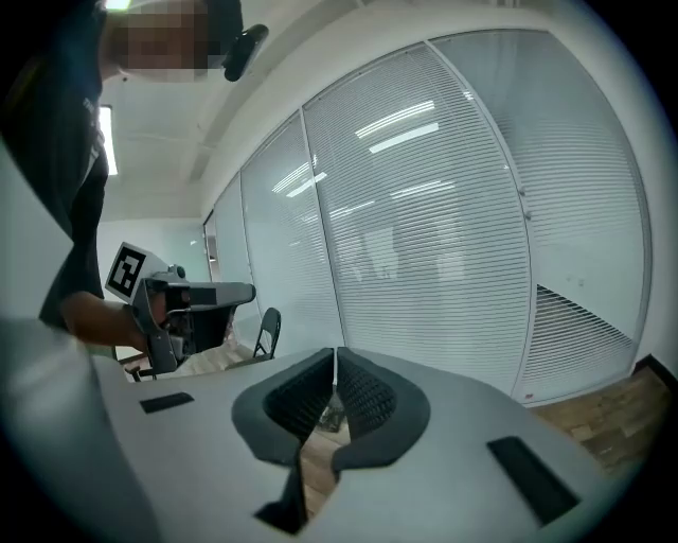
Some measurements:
Estimate the camera's range to pixel x=270, y=320.
Answer:
Maybe 1.075 m.
Estimate the camera's range to pixel x=309, y=283.
Answer:
Maybe 1.246 m.
Estimate the camera's range to pixel x=375, y=214.
Answer:
Maybe 0.891 m.
Estimate the camera's range to pixel x=457, y=358.
Answer:
Maybe 0.712 m.
